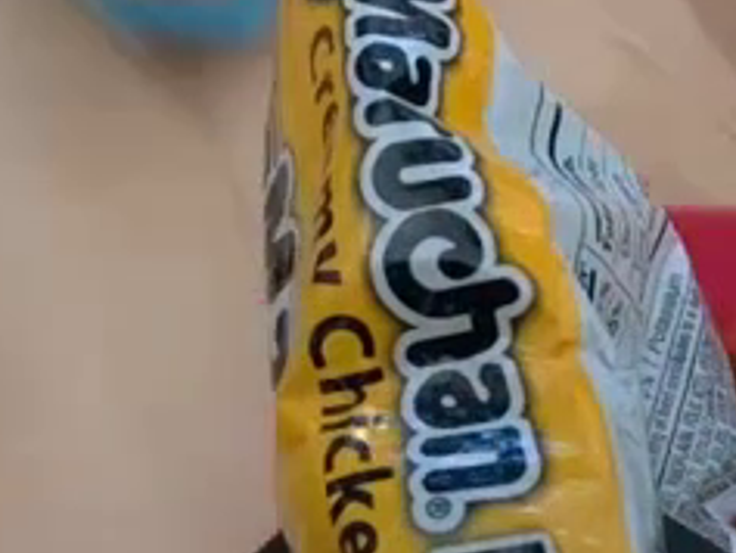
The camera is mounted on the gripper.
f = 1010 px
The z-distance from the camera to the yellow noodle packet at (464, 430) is 7.2 cm.
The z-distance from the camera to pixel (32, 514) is 20.3 cm.
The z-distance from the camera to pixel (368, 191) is 8.1 cm.
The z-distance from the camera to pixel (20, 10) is 25.5 cm.
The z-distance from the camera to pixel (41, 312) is 22.1 cm.
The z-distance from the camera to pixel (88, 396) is 21.3 cm.
